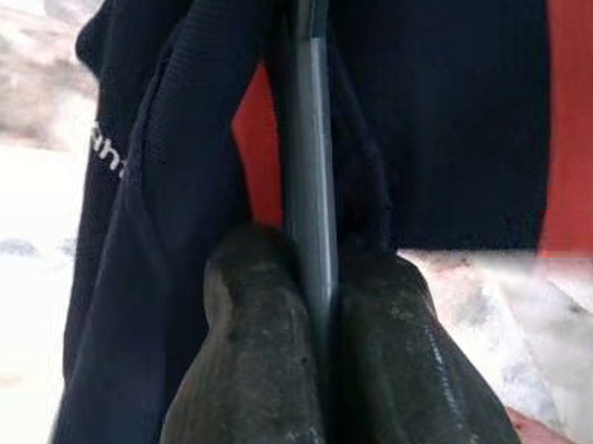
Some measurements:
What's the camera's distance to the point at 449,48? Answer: 10.1 centimeters
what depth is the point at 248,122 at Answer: 10.2 centimeters
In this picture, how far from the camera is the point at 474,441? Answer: 5.5 centimeters
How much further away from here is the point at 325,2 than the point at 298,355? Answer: 2.7 centimeters
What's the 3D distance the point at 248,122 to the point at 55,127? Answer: 101.8 centimeters
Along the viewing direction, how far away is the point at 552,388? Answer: 104.3 centimeters
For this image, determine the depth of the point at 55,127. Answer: 102.3 centimeters
